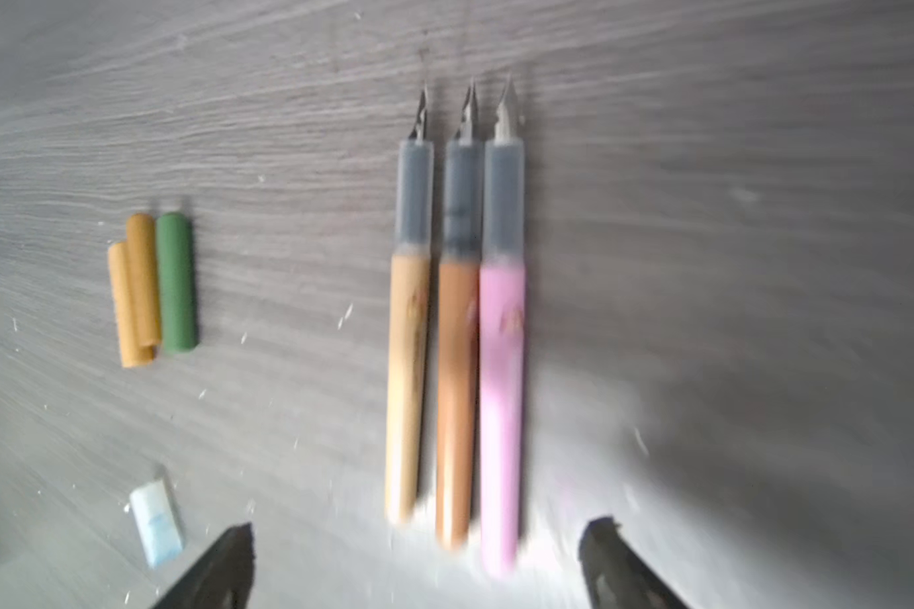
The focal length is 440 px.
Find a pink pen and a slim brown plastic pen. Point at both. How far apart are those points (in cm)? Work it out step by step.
Pink pen: at (503, 151), depth ≈ 11.5 cm
Slim brown plastic pen: at (464, 156), depth ≈ 11.9 cm
Offset in the image plane ≈ 1.0 cm
Depth offset = 11.9 − 11.5 = 0.4 cm
Straight-line distance = √(offset in the image plane² + depth offset²) = √(1.0² + 0.4²) = 1.1 cm
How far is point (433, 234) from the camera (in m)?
0.13
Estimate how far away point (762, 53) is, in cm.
9.1
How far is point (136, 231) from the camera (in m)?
0.20
